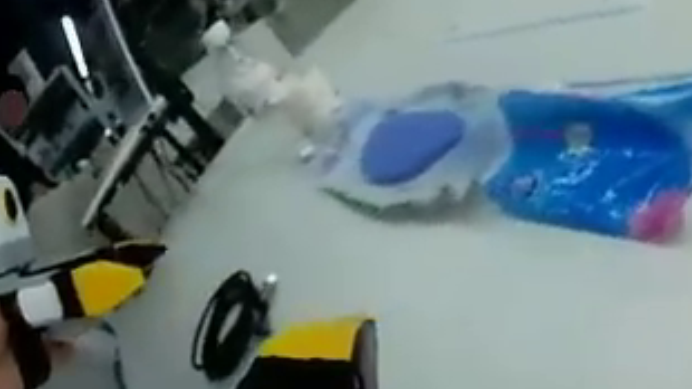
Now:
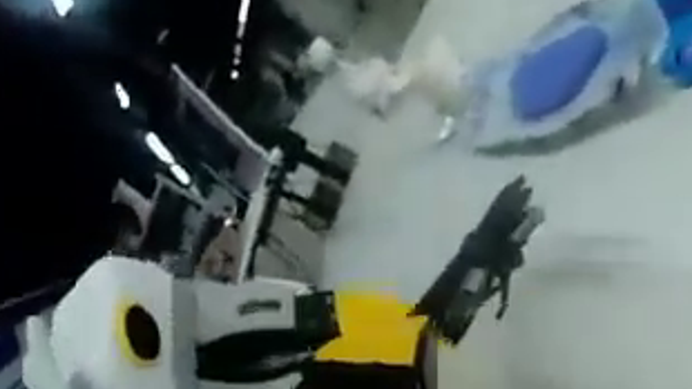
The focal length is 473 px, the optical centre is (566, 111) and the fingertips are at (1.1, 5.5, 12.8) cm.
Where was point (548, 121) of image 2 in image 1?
[384, 191]
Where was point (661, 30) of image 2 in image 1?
[503, 151]
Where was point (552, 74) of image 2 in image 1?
[404, 145]
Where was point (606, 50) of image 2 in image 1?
[457, 142]
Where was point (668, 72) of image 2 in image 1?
[494, 197]
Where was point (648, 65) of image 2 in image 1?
[478, 183]
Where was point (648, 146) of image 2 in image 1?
[454, 258]
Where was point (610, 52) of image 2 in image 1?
[459, 147]
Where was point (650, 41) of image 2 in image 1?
[490, 158]
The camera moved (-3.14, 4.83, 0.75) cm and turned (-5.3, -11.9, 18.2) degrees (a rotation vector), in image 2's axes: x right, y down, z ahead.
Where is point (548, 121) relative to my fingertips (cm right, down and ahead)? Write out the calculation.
Same point in image 1: (384, 191)
Lens distortion: too large to triangulate
Estimated depth ≈ 34.2 cm
Right of the camera = (x - centre x) * depth / focal length = (548 - 566) * 34.2 / 473 = -1.3 cm
Down from the camera = (y - centre y) * depth / focal length = (121 - 111) * 34.2 / 473 = 0.7 cm
Offset = (right, down, depth) - fingertips = (-1.3, 0.7, 34.2) - (1.1, 5.5, 12.8) = (-2.4, -4.8, 21.4) cm
Between the fingers? no
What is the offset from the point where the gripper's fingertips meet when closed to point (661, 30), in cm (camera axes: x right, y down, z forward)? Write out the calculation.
Same point in image 1: (503, 151)
Lens distortion: small
With the camera's turn undone = (503, 151) rotated by (5.3, 11.9, -18.2) degrees = (609, 110)
Disparity in y = 110 - 30 = 80 px
Pixels from centre = 110 - 111 = -1 px
Depth = (focal length * move down - pixels from centre * move ahead) / disparity = (473 * 4.83 - (-1) * 0.75) / 80 = (2284.59 - (-0.75)) / 80 = 2285.34 / 80 = 28.6 cm
Right of the camera ≈ 5.9 cm
Down from the camera ≈ -5.0 cm
Offset = (right, down, depth) - fingertips = (5.9, -5.0, 28.6) - (1.1, 5.5, 12.8) = (4.8, -10.5, 15.8) cm
Between the fingers? no
